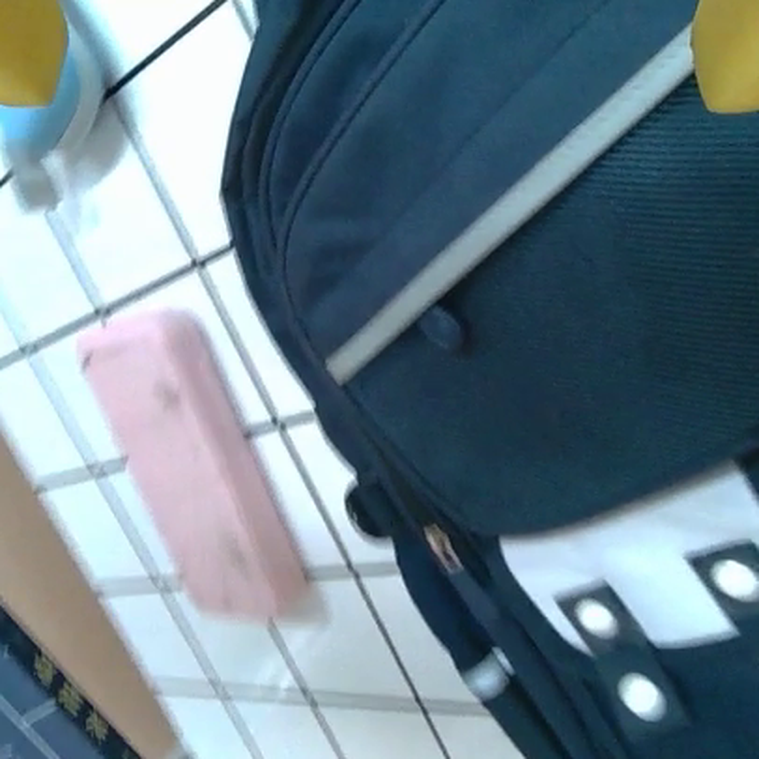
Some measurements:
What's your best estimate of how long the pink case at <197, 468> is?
about 8.0 inches
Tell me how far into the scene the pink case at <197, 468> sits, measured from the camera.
about 16.8 inches
